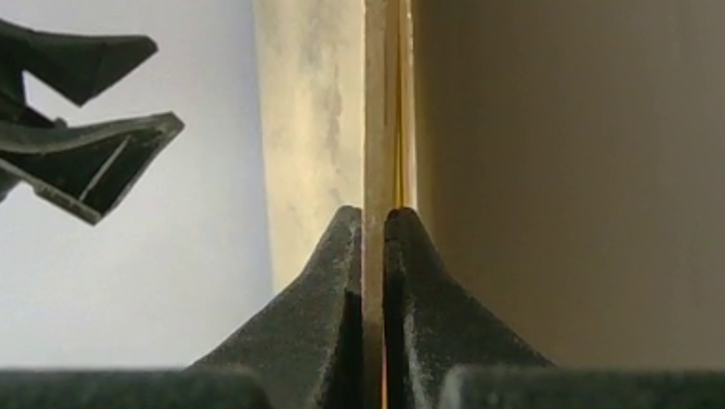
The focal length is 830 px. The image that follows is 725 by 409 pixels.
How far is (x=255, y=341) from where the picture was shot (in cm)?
8.9

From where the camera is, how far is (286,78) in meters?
0.709

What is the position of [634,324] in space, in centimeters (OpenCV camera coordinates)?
(8.2, 3.6, 25.0)

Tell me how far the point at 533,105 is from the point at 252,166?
61.6 cm

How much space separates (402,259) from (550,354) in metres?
0.204

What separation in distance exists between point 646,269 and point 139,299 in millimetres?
710

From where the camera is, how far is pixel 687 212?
0.219m

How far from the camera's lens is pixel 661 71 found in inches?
8.75

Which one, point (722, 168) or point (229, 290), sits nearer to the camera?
point (722, 168)

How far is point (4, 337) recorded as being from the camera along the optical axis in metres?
0.843

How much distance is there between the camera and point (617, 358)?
0.262m

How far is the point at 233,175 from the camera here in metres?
0.879

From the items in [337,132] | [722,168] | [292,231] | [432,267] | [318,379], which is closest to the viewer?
[318,379]

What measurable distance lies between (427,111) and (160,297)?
55.9 cm

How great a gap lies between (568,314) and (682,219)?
0.076 metres

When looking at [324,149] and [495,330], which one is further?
[324,149]

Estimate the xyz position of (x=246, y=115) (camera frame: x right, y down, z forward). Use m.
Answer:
(-0.122, -0.095, 0.873)

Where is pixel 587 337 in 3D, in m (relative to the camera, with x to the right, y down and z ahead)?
(0.075, 0.044, 0.277)

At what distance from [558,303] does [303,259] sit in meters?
0.440

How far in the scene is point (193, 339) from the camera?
2.939 ft

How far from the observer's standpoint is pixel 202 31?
0.848 metres

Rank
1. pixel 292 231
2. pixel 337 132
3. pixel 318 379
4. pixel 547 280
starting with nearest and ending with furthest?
pixel 318 379, pixel 547 280, pixel 337 132, pixel 292 231

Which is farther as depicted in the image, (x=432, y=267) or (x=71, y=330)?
(x=71, y=330)
